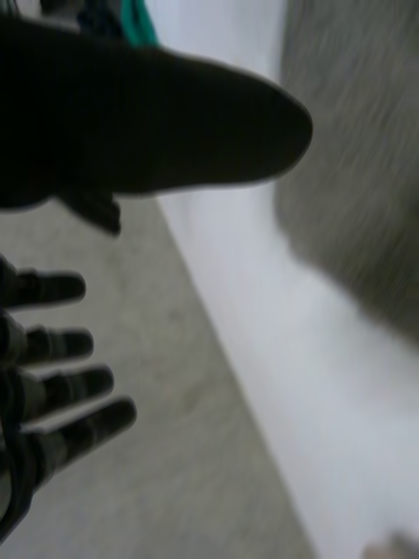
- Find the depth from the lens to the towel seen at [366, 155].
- approximately 23.6 centimeters
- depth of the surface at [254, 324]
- approximately 52.6 centimeters
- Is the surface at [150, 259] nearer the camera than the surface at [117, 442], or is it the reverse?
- the surface at [117, 442]
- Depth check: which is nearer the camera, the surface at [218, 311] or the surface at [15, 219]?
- the surface at [218, 311]
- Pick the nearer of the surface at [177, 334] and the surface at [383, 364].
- the surface at [383, 364]
